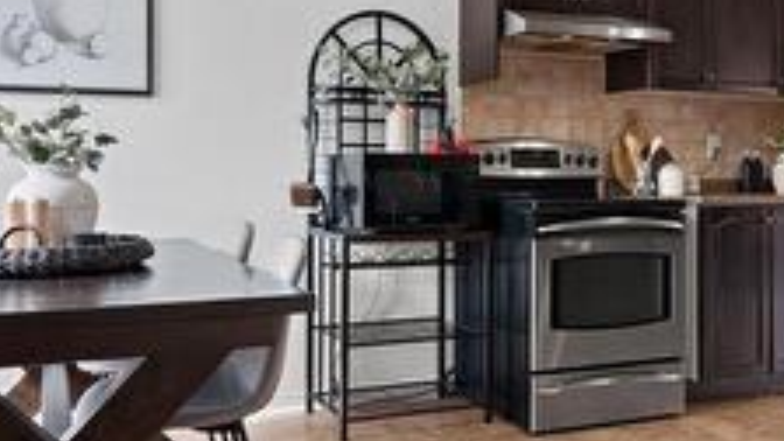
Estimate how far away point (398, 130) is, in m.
3.510
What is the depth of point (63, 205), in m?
1.963
